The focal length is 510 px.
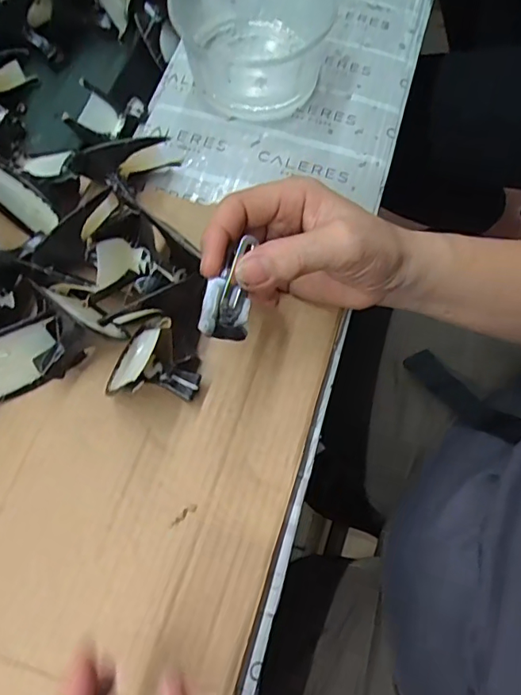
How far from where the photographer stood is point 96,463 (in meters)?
0.309

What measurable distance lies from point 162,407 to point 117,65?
30.9cm

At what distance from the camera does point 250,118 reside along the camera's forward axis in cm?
39.6

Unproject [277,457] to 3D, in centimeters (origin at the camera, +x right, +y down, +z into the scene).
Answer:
(1.1, 6.6, 30.7)

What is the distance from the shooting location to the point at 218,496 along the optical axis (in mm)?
301

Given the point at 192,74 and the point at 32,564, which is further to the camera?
the point at 192,74

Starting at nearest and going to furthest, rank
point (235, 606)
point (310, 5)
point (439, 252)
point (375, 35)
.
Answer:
1. point (235, 606)
2. point (439, 252)
3. point (310, 5)
4. point (375, 35)

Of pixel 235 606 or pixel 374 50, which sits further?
pixel 374 50

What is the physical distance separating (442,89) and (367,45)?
23.8 cm

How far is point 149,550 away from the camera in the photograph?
0.958ft

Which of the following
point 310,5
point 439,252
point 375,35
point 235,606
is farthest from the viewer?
point 375,35

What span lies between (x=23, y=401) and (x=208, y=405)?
0.115 metres

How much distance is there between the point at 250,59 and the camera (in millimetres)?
440

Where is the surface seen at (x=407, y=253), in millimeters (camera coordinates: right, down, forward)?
(89, -56, 302)

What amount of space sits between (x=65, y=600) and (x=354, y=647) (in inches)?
8.72

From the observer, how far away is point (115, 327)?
31.8 cm

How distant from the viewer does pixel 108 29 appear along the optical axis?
439mm

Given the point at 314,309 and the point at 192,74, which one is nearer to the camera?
the point at 314,309

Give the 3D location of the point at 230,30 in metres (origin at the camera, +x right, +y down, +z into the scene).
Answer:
(-0.025, -0.267, 0.425)

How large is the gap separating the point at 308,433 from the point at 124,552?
0.124 metres

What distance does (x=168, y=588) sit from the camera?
0.285 metres

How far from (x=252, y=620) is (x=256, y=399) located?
12.1 centimetres

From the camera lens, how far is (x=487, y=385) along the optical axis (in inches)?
16.67
